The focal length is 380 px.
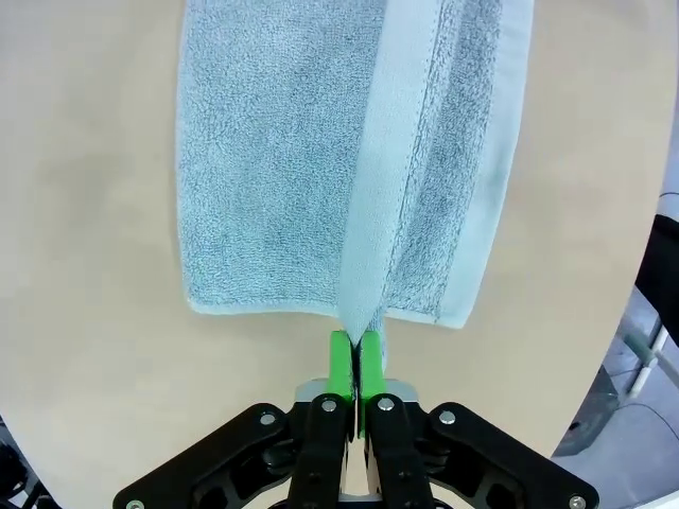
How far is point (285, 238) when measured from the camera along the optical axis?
20.7cm

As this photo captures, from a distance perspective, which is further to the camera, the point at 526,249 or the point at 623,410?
the point at 623,410

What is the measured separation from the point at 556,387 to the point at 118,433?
0.370m

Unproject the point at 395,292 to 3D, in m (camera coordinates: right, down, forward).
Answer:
(0.031, 0.016, 0.217)

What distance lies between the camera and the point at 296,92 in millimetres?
178

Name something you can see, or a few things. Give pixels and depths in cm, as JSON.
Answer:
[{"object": "towel", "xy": [275, 180], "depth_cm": 19.5}]

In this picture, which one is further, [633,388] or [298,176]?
[633,388]

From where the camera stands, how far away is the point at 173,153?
0.627 ft

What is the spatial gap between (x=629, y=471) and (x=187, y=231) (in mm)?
2697

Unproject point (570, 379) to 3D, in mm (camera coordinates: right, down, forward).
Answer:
(173, 87, 246)

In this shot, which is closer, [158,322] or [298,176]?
[298,176]

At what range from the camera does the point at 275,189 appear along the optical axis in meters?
0.197

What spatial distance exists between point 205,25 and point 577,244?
9.64 inches

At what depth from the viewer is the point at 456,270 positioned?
21.1 centimetres

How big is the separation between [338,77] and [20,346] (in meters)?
0.340

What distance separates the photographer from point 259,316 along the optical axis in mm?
228

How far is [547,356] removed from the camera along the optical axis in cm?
23.7

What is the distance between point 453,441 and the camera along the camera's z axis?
96 millimetres
